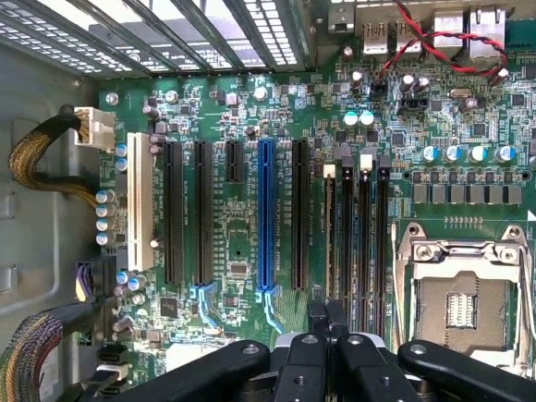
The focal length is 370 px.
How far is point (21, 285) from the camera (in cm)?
19.4
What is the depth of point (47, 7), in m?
0.148
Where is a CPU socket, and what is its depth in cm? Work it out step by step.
Position in the image: (461, 302)
Edges: (395, 298), (531, 301)
Size in pixels = √((531 - 395)² + (301 - 298)²) = 136 px
Actual size ≈ 7.5 cm
Distance from the camera = focal length × actual size / size in pixels = 370 × 7.5 / 136 = 20.4 cm
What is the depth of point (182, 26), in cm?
16.6
